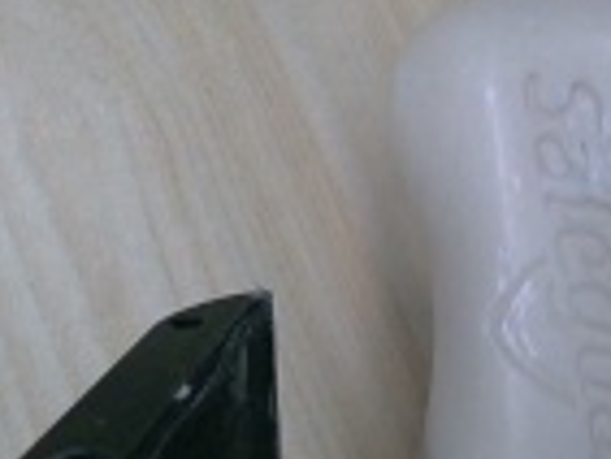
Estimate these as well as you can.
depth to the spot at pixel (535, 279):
4.1 inches.
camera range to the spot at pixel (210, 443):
3.2 inches.
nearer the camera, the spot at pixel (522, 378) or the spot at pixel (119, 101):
The spot at pixel (522, 378).
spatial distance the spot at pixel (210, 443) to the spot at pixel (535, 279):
1.7 inches.
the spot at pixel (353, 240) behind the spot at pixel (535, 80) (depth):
1.2 inches.
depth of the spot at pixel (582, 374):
4.0 inches.
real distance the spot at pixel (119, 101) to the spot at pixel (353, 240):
1.6 inches.
